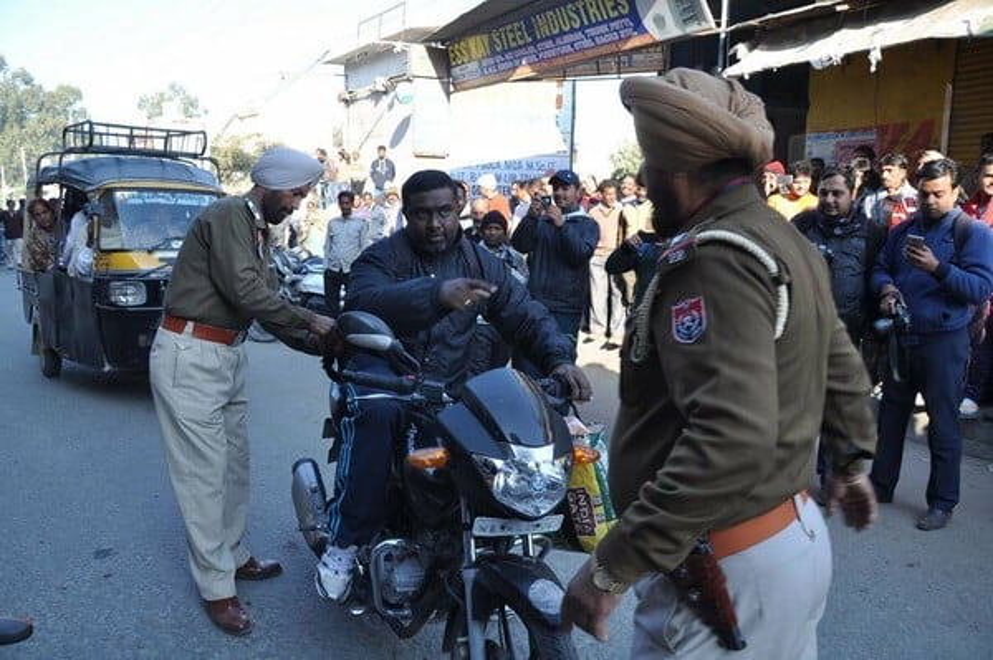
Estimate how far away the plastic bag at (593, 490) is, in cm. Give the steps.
Opposite edges: (572, 413), (588, 552)
True span ≈ 40.9 cm
Apparent span = sqrt((588 - 572)^2 + (552 - 413)^2) = 140 px
Focal length ≈ 870 px
Depth = focal length * true span / apparent span = 870 * 40.9 / 140 = 254.2 cm
